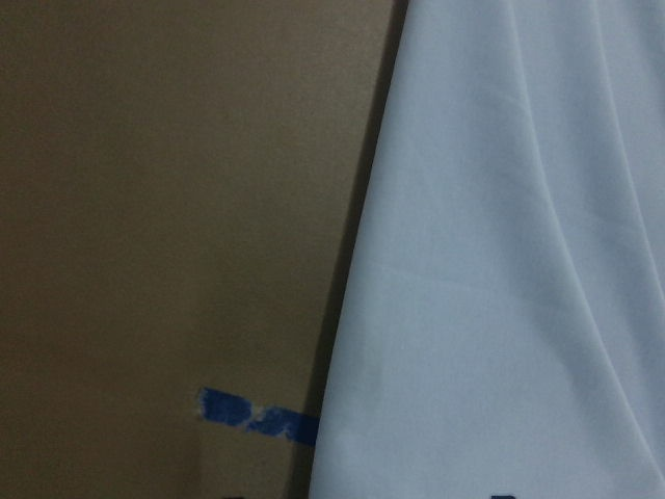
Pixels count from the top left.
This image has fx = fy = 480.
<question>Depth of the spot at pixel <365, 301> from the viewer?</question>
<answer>approximately 0.187 metres</answer>
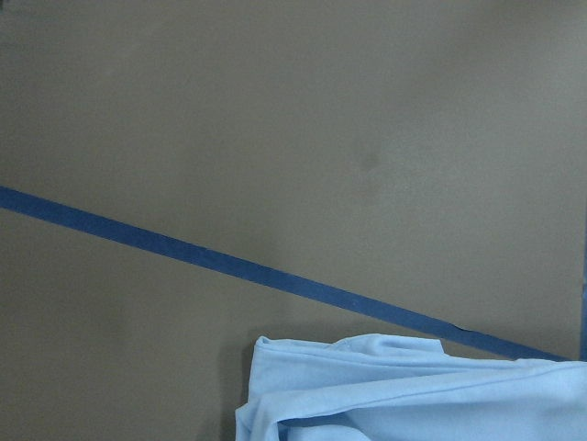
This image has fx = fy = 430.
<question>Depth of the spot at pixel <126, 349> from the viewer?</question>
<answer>approximately 0.204 metres</answer>
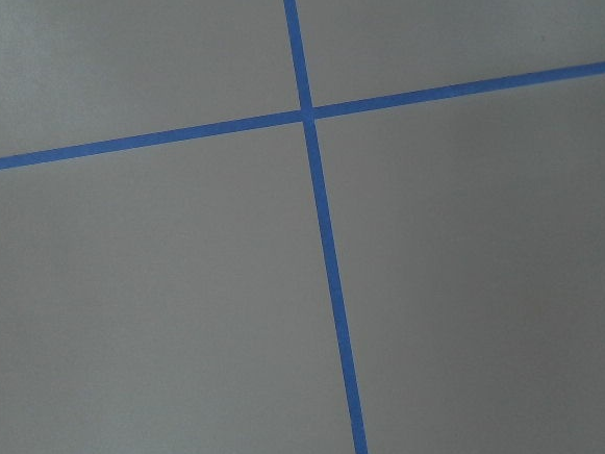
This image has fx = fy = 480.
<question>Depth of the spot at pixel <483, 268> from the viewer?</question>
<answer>approximately 0.400 metres</answer>
